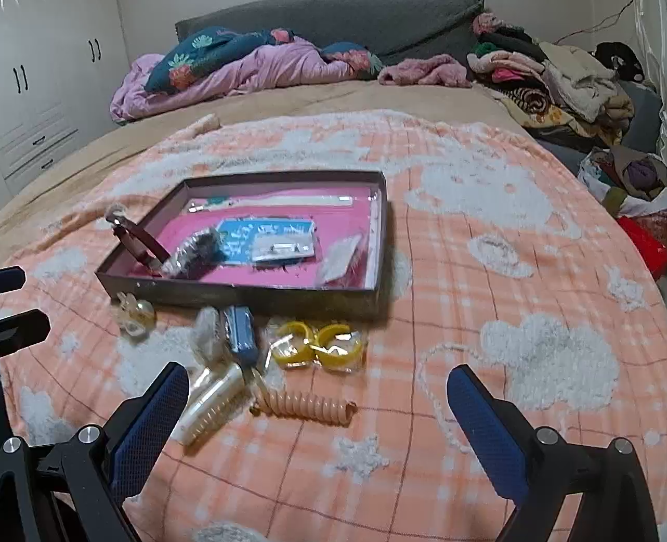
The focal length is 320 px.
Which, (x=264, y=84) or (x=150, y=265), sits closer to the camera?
(x=150, y=265)

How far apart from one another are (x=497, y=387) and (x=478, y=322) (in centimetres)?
6.1

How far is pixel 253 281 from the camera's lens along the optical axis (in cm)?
30.9

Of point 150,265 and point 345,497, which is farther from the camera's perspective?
point 150,265

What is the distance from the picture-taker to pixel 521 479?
56mm

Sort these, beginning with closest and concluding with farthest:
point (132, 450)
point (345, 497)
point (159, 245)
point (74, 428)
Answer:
point (132, 450) → point (345, 497) → point (74, 428) → point (159, 245)

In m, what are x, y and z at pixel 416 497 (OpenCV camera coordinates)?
(0.054, 0.140, 0.157)

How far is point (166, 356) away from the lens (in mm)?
251

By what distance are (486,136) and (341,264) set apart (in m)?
0.578

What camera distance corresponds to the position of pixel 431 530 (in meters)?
0.140

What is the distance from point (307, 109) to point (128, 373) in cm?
91.5

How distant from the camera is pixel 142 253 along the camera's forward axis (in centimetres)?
33.1

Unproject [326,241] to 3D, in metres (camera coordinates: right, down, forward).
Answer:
(-0.007, -0.033, 0.351)

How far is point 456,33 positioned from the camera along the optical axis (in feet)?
4.743

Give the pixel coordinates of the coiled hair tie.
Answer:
(302,405)

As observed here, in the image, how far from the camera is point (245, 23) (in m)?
1.651

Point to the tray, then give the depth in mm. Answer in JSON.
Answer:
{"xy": [237, 296], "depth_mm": 261}

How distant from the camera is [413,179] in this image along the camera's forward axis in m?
0.464

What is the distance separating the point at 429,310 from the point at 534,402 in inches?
4.75
